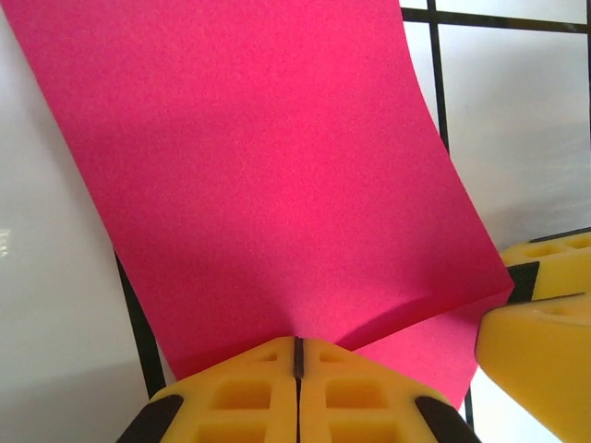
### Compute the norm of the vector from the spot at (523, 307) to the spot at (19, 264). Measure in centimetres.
roughly 10.5 cm

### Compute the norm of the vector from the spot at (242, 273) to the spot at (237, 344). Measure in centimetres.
roughly 1.7 cm

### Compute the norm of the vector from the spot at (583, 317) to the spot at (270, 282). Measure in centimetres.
roughly 6.6 cm

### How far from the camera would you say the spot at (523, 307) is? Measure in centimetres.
Depth: 8.2 cm.

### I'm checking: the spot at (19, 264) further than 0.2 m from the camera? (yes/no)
no

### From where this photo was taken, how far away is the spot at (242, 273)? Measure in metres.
About 0.086 m.

